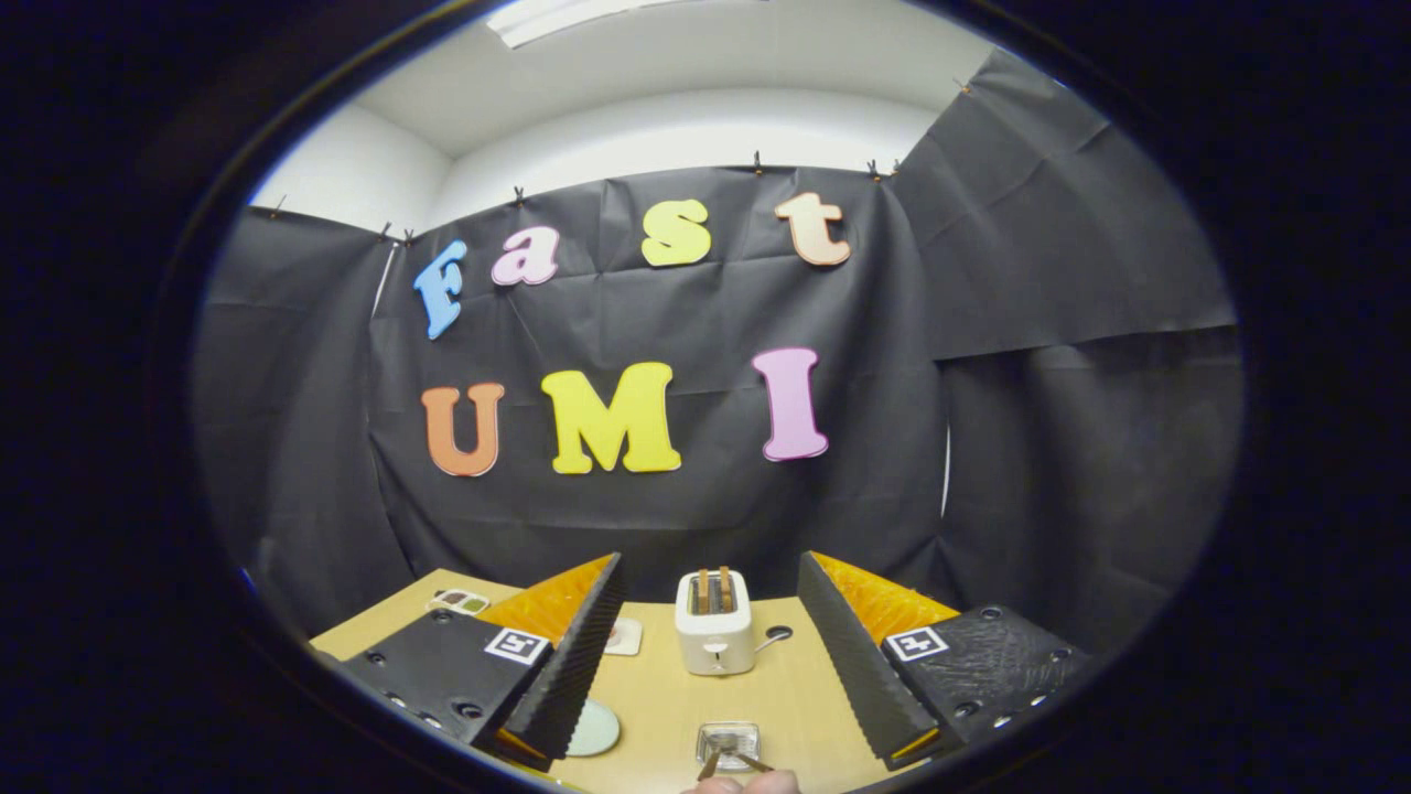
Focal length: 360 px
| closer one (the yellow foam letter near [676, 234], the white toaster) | The white toaster |
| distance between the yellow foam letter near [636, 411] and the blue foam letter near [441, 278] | 879mm |
